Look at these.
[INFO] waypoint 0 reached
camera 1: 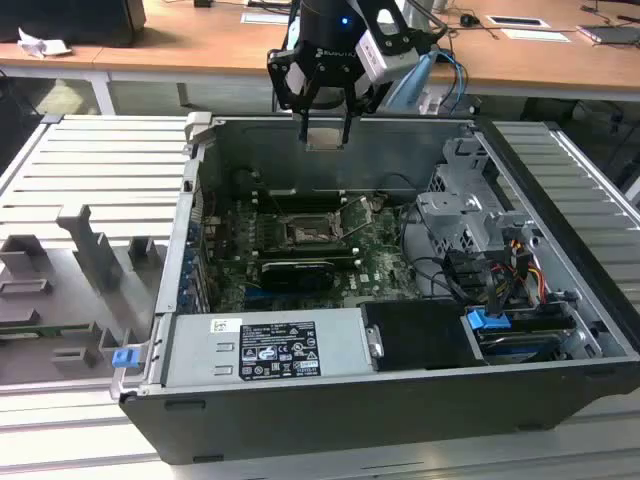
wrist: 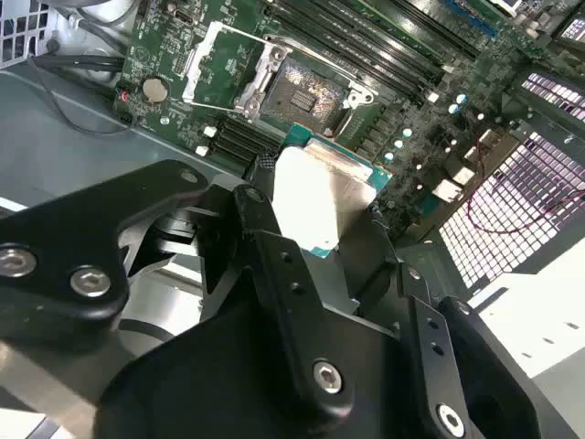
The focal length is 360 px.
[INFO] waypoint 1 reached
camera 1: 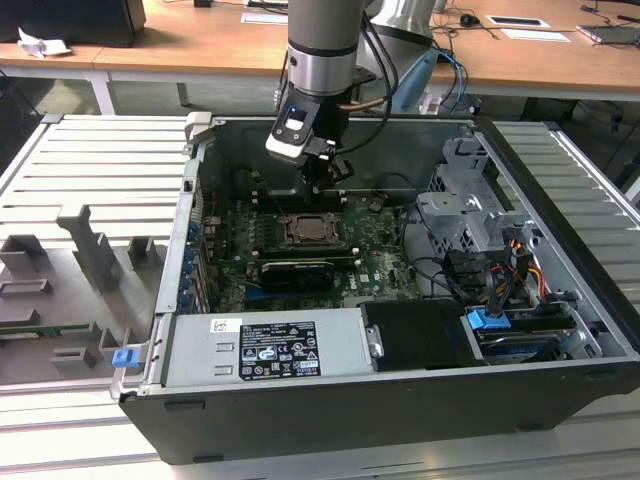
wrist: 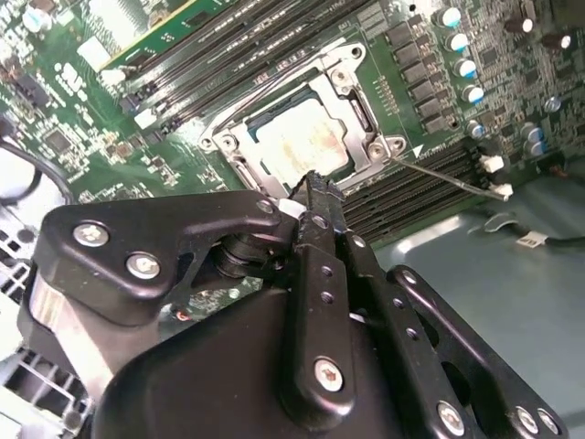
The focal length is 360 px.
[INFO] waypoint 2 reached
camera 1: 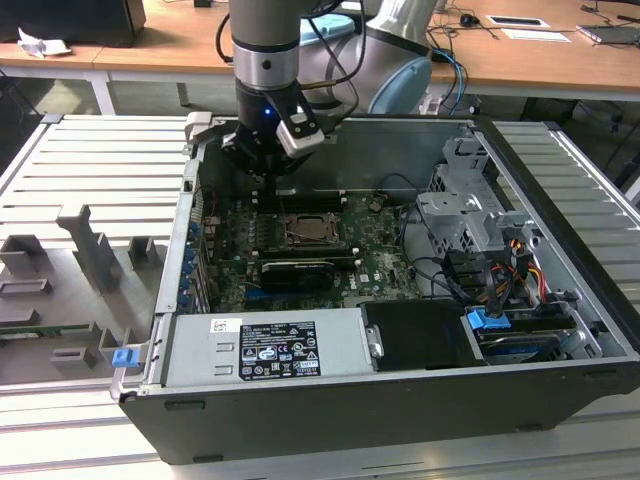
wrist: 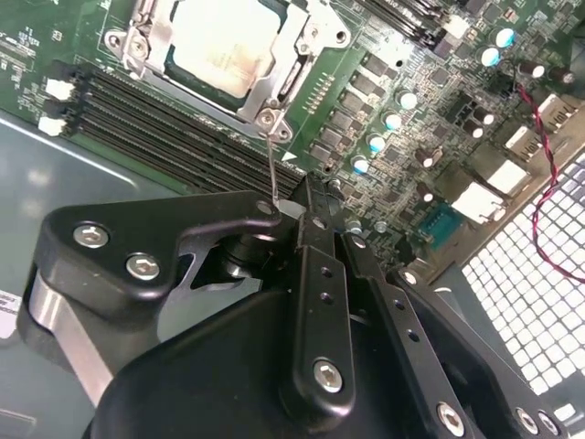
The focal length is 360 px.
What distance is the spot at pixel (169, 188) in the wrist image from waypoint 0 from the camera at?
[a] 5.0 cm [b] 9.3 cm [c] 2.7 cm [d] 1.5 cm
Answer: b
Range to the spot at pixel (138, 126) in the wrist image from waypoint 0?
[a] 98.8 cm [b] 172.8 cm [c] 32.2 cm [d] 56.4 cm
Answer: c
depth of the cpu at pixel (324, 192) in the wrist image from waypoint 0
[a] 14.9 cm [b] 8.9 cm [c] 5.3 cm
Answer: a
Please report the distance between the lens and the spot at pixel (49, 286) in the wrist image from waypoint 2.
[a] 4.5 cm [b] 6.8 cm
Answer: b
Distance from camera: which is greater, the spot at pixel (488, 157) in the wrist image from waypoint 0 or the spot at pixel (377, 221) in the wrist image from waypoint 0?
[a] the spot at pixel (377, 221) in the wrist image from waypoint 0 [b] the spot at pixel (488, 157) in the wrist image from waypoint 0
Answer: b
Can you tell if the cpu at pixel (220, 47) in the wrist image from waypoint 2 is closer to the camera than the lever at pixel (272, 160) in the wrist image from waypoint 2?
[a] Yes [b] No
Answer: a
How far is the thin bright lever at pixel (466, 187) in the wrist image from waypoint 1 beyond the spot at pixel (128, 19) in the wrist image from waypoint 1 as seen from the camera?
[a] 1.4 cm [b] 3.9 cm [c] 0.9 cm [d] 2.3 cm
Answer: b
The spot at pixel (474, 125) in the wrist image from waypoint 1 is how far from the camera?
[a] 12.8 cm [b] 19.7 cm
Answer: b
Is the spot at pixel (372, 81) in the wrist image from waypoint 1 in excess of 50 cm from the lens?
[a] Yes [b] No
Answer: b
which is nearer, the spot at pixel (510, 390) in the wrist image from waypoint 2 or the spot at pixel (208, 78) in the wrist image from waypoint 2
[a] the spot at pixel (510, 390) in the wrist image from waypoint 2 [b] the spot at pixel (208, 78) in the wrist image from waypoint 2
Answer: a
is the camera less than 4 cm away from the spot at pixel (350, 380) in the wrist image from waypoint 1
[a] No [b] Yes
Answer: a
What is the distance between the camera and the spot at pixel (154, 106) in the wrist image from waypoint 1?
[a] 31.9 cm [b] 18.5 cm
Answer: b
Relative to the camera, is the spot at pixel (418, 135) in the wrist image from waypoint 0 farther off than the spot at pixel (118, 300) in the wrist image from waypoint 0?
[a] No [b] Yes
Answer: b
